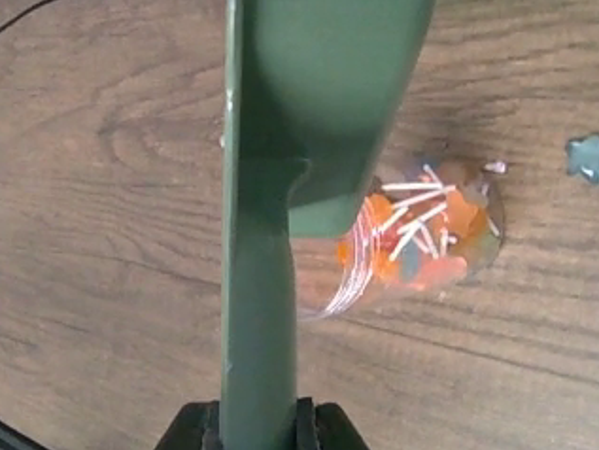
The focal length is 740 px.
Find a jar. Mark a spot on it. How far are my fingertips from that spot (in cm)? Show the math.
Where the fingertips would meet: pixel (259, 444), depth ≈ 9.5 cm
Jar: pixel (426, 233), depth ≈ 32.6 cm
Ahead = object depth − fingertip depth = 32.6 − 9.5 = 23.1 cm
Right of the fingertips ≈ 7.7 cm
Down from the fingertips ≈ -1.0 cm
Straight-line distance = √(ahead² + right² + down²) = √(23.1² + 7.7² + (-1.0)²) = 24.4 cm
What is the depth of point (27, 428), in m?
0.68
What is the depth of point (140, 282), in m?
0.55
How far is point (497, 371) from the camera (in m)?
0.35
